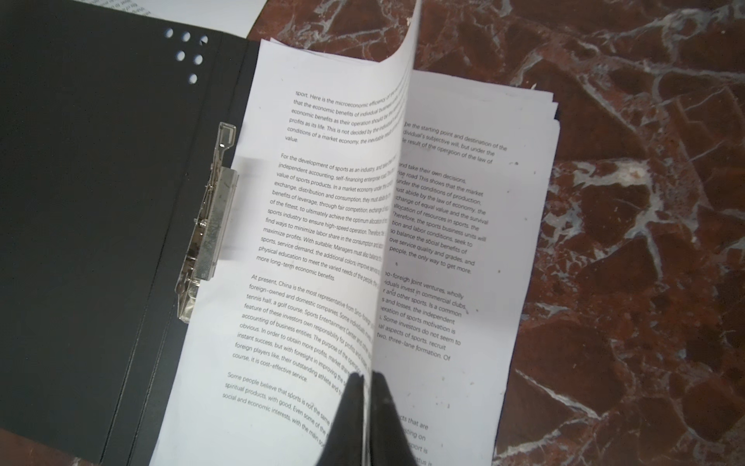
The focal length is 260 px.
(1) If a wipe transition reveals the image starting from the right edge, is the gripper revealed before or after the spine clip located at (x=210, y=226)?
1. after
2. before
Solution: 2
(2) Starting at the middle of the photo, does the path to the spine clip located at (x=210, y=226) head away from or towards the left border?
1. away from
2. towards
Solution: 2
